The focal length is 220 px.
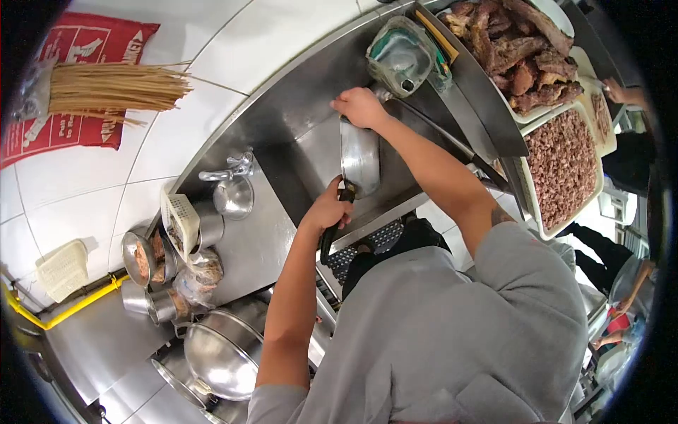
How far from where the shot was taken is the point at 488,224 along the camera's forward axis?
0.25 m

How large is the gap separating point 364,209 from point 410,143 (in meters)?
0.41

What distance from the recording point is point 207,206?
0.68 meters

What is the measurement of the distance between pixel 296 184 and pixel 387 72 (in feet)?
1.45

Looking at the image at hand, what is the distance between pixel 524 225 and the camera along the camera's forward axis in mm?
199

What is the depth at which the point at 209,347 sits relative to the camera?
1.837ft

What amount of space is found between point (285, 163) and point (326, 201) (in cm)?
29.7

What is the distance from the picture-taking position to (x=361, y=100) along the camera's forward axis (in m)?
0.40

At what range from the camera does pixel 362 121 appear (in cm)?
41.7

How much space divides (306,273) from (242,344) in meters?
0.62

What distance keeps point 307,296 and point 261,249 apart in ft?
1.10

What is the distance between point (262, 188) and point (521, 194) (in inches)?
28.00

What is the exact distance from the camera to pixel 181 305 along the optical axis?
2.337 ft

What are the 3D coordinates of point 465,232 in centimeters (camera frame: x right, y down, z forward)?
(20.9, 3.0, 29.2)

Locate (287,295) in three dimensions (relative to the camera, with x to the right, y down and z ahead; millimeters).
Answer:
(-71, 134, 340)

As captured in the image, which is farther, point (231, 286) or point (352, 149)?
point (231, 286)

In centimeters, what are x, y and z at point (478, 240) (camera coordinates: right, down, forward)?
(21.0, 3.8, 25.9)

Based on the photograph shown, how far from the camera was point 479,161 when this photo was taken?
0.41 metres

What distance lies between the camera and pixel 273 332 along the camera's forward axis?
11.82 inches
